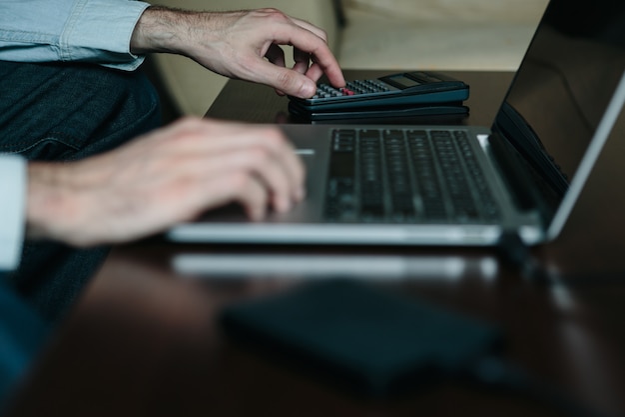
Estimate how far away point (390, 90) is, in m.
1.08
